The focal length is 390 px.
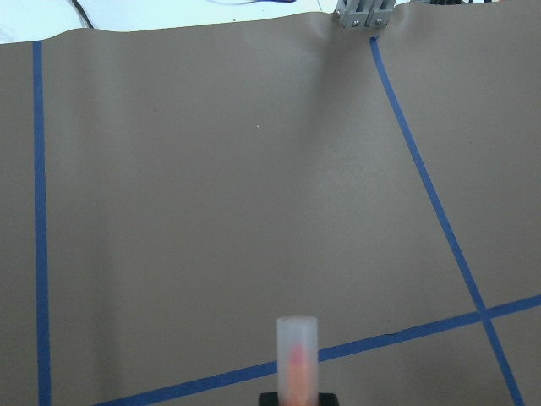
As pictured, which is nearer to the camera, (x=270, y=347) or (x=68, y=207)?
(x=270, y=347)

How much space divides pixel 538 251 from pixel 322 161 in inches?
9.87

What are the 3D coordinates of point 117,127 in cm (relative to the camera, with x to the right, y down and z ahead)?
(-16.5, -8.3, 42.1)

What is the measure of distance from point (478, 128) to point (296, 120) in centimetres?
22.3

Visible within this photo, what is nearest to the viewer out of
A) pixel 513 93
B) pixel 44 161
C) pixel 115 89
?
pixel 44 161

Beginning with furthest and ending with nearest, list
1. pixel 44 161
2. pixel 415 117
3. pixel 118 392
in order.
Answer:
pixel 415 117 > pixel 44 161 > pixel 118 392

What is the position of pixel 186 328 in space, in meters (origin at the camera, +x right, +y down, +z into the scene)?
(-0.076, 0.112, 0.353)

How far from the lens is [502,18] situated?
0.549 meters

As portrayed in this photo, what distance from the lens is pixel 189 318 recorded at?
0.357m

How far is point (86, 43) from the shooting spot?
45.5 cm

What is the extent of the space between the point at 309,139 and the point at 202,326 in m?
0.228

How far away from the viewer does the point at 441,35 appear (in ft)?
1.714

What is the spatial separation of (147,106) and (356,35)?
0.278 metres

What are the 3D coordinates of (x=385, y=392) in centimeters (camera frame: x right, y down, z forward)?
(10.3, 16.8, 35.1)

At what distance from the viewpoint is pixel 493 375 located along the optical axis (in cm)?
36.6

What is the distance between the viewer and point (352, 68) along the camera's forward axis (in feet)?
1.592

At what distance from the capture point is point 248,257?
38.3cm

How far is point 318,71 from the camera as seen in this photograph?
1.568 ft

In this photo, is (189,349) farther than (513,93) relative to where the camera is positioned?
No

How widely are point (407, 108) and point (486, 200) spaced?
13.9cm

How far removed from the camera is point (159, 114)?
433mm

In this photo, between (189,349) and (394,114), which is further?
(394,114)

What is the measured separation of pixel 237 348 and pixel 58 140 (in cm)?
27.9
